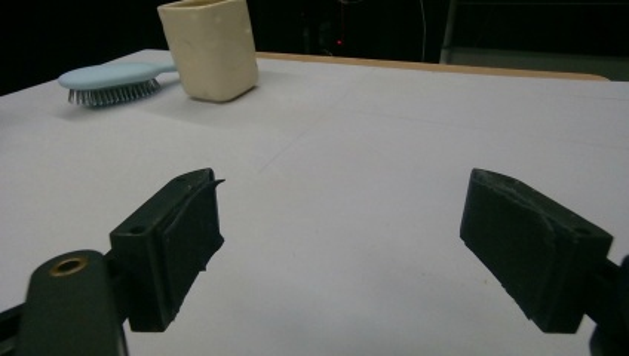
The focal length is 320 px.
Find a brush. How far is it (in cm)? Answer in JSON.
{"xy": [107, 85], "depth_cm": 39.4}
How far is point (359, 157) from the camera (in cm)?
27.0
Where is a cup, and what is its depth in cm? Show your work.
Location: (206, 25)
Edge pixels: (173, 56), (252, 42)
Size in pixels = √((252 - 173)² + (56 - 42)²) = 80 px
True size ≈ 9.3 cm
Depth = focal length × true size / size in pixels = 320 × 9.3 / 80 = 37.2 cm
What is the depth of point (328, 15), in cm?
184.2
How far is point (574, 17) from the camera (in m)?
1.198
